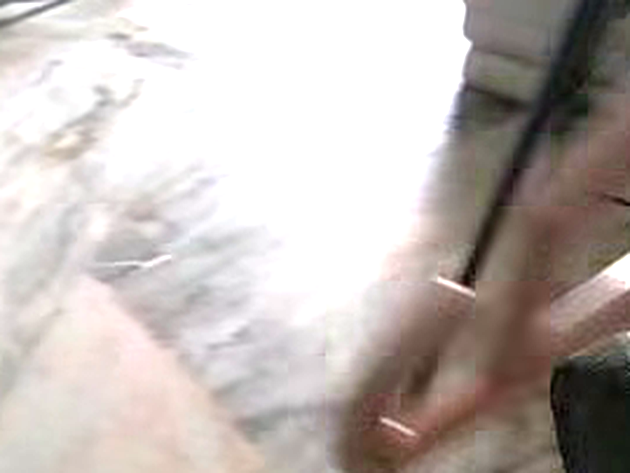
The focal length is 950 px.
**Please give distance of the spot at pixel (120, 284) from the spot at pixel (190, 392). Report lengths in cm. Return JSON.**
{"result_cm": 16.9}

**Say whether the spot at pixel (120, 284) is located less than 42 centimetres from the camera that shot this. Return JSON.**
{"result": false}

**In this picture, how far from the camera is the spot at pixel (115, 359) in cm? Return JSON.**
{"result_cm": 95.4}

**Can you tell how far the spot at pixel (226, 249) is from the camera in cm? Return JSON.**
{"result_cm": 110.3}

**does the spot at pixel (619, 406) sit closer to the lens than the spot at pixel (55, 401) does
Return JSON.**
{"result": true}

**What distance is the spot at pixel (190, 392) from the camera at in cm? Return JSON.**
{"result_cm": 93.8}

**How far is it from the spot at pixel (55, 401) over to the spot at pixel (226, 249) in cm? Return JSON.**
{"result_cm": 29.2}

